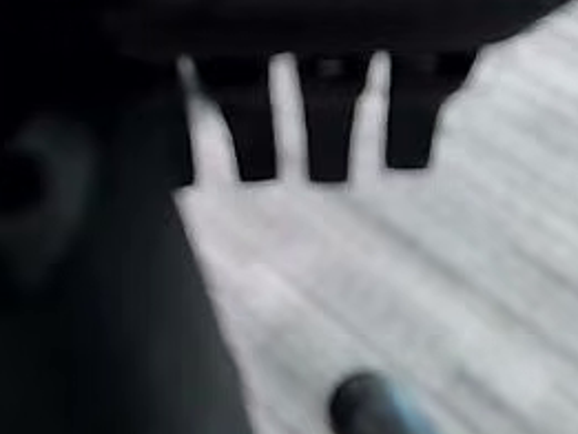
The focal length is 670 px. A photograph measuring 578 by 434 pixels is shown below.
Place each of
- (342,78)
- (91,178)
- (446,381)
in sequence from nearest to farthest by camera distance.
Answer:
1. (91,178)
2. (342,78)
3. (446,381)

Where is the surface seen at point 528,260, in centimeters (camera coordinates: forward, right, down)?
(53.9, 19.5, 3.4)

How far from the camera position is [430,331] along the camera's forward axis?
54.4 centimetres

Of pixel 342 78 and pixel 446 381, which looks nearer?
pixel 342 78

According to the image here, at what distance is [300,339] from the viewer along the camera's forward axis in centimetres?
57.1

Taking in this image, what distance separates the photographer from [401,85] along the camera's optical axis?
0.109 m

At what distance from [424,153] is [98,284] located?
8.1 cm

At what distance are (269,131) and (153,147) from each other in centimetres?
4.0

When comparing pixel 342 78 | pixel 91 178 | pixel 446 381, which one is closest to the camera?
pixel 91 178

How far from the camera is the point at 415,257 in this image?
0.562 meters

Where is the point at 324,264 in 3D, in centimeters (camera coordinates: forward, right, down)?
(58.3, 3.1, 4.0)

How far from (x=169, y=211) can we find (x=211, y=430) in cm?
3.3

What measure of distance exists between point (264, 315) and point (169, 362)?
0.502 m

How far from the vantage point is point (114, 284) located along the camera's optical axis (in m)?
0.079

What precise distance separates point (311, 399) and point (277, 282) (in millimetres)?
102

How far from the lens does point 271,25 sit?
68 millimetres

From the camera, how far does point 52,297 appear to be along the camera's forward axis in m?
0.073

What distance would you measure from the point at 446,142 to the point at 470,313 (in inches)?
5.88

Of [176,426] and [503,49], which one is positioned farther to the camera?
[503,49]

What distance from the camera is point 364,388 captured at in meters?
0.527

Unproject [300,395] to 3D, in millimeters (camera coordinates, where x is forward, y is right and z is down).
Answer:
(560, 10, 146)

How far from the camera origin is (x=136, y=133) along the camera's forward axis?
0.265 ft
